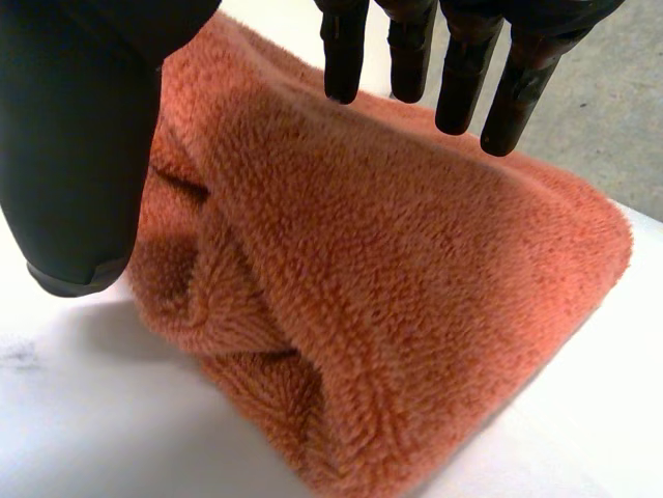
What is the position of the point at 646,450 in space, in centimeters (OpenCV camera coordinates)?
(10.4, 6.7, 13.2)

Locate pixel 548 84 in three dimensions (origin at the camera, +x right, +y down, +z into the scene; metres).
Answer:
(0.337, -0.246, 0.619)

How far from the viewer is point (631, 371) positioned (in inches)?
6.70

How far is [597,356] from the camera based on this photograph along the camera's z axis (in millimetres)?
173

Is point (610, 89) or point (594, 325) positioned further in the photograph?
point (610, 89)

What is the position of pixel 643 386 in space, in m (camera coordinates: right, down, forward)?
(0.128, 0.057, 0.164)

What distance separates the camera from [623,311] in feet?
0.724

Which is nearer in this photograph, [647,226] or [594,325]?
[594,325]

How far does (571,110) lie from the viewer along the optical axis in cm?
59.8

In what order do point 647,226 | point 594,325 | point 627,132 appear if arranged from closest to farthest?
point 594,325 → point 647,226 → point 627,132

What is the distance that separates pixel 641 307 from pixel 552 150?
1.506ft

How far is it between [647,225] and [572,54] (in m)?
0.284

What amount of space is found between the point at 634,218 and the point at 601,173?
11.5 cm

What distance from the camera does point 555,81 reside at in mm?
611

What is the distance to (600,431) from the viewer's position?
0.134m

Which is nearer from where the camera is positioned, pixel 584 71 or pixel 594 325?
pixel 594 325

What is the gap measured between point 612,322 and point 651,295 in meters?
0.079

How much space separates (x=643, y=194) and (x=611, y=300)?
416mm

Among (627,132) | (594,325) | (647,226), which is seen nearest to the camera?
(594,325)

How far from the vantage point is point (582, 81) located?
58.3 centimetres

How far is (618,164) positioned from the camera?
0.559 m

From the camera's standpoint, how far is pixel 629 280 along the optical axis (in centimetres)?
26.9

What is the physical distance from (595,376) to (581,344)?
0.067ft
